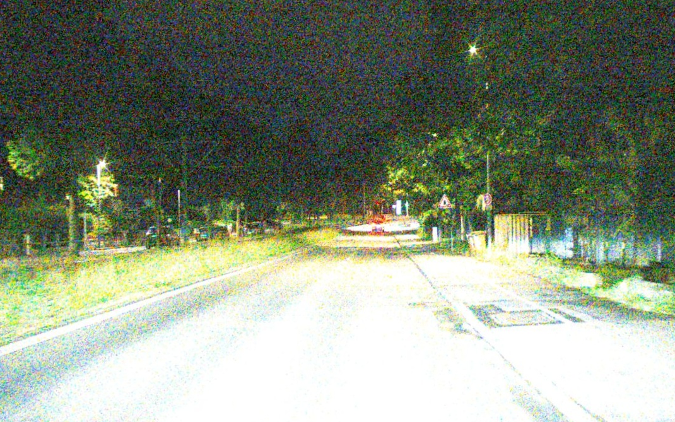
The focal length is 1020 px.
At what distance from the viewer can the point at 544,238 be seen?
1414 inches

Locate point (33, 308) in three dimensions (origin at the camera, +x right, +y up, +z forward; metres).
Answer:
(-4.48, -1.37, 15.21)

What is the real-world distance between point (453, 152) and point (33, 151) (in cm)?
2060

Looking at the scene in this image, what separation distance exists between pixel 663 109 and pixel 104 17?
105 ft

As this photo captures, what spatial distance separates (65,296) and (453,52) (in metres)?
40.8

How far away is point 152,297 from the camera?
2031cm

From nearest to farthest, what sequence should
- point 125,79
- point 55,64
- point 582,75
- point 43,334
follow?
point 43,334 → point 582,75 → point 55,64 → point 125,79

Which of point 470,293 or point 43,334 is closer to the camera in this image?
point 43,334

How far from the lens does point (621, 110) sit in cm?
2754

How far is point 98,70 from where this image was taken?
49707 mm

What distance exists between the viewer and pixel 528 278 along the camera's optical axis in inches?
1032

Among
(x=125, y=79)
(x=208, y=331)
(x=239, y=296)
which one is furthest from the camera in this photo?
(x=125, y=79)

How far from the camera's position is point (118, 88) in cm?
5043

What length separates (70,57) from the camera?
49160 mm

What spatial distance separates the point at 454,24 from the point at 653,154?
23.6 metres

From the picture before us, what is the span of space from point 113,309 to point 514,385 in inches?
361

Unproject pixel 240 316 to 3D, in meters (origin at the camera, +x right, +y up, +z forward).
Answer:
(-1.61, -1.69, 17.09)

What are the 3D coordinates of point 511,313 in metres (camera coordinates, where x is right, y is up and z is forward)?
(2.92, -1.64, 16.89)

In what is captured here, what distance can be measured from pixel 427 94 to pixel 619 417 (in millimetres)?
46186

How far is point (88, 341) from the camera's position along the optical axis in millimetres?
13483

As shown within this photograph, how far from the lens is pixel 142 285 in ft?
72.5

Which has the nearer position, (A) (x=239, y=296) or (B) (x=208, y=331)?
(B) (x=208, y=331)
